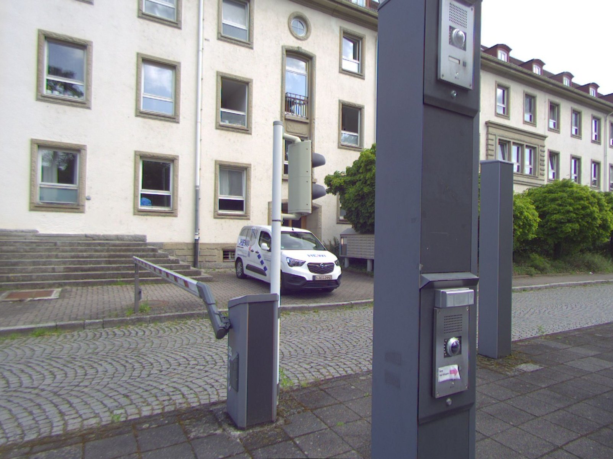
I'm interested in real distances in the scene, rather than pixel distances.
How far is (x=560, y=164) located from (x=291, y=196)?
31372 millimetres

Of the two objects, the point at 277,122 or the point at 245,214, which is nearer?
the point at 277,122

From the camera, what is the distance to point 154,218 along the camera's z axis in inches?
557

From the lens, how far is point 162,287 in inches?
388

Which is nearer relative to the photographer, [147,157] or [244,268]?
[244,268]

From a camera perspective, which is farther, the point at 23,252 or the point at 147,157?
the point at 147,157

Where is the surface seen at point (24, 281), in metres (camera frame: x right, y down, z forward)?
(-6.95, 1.24, 9.32)

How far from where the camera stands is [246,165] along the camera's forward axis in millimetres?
15915

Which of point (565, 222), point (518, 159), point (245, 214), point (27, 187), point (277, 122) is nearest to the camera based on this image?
point (277, 122)

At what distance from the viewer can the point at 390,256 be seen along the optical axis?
45.3ft

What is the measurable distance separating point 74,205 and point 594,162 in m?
36.0

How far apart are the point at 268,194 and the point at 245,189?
43.2 feet

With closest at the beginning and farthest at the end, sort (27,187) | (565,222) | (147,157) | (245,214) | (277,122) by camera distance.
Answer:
(277,122), (27,187), (147,157), (245,214), (565,222)

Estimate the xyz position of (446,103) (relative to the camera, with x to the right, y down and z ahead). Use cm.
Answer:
(45, -39, 121)

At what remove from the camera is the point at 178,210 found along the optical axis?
14560mm

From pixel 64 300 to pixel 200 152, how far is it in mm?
8142

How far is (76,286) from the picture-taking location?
9513 millimetres

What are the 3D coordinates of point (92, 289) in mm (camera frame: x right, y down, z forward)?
(-5249, 1422, 9286)

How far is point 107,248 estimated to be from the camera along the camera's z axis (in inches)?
452

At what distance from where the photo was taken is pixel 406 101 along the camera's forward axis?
1270 mm

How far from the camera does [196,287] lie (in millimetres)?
10064

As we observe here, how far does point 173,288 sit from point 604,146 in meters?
36.1

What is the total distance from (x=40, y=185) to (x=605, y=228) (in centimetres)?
2765
